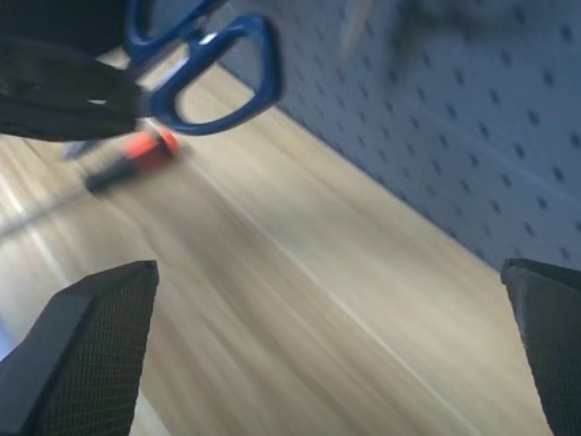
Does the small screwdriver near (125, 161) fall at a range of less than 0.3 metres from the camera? no
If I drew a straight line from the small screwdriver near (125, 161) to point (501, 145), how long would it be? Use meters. 0.299 metres
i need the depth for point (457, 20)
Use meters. 0.270 metres
